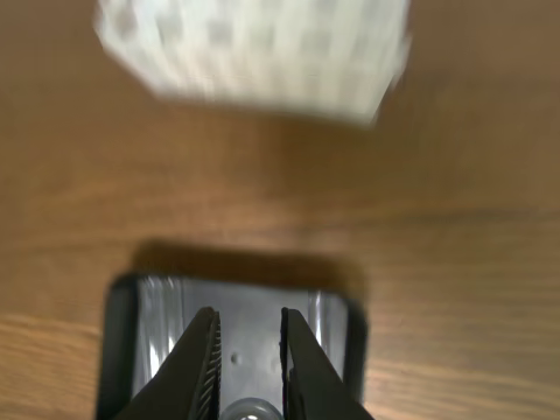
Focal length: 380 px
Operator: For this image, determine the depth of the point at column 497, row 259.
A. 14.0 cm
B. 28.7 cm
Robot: B.
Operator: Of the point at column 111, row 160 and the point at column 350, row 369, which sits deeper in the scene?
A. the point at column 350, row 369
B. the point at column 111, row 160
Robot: B.
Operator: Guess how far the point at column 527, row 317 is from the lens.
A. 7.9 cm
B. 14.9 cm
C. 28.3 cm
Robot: C.
